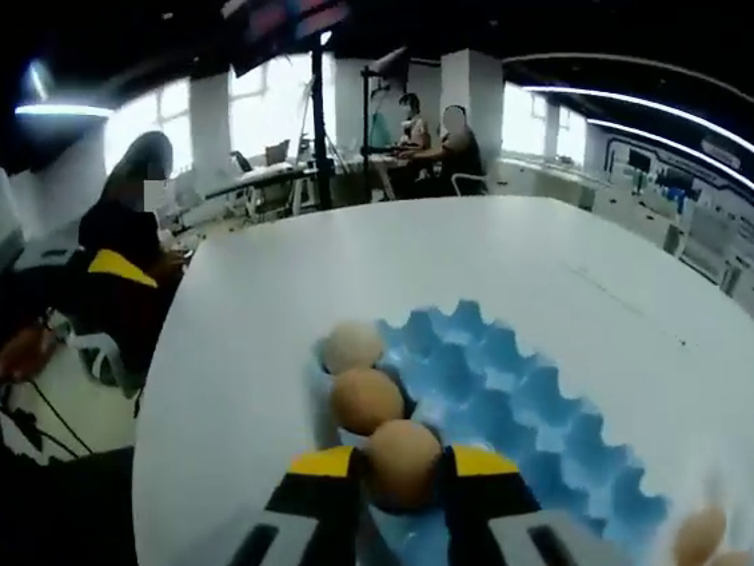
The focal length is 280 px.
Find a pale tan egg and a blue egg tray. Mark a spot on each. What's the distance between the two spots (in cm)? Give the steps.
Pale tan egg: pixel (352, 343), depth ≈ 17.8 cm
Blue egg tray: pixel (483, 394), depth ≈ 15.9 cm
Offset in the image plane ≈ 8.6 cm
Depth offset = 17.8 - 15.9 = 1.9 cm
Total distance = sqrt(offset in the image plane^2 + depth offset^2) = sqrt(8.6^2 + 1.9^2) = 8.8 cm
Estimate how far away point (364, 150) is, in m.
1.586
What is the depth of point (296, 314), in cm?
28.2
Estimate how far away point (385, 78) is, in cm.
132.7
